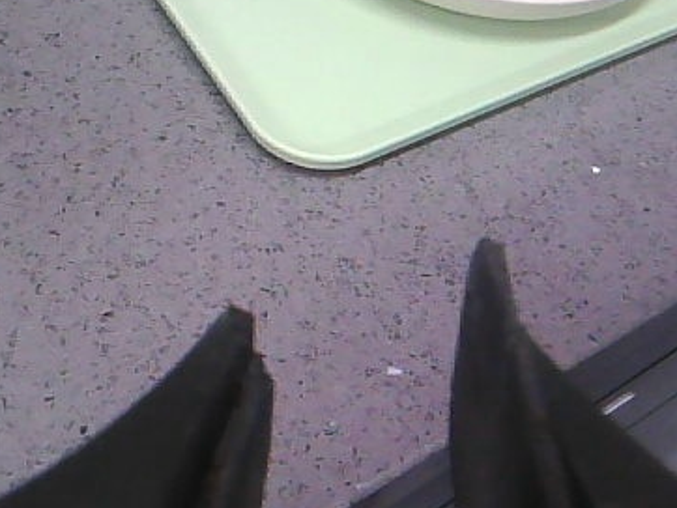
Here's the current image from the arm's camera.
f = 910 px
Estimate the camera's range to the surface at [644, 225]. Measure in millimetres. 378 mm.
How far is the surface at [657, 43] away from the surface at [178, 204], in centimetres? 25.2 cm.
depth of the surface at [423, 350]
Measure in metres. 0.333 m.
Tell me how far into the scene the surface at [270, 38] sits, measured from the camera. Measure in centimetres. 40.7 cm.
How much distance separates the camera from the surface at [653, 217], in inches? 15.0 in.
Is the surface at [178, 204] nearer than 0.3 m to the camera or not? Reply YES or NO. NO.
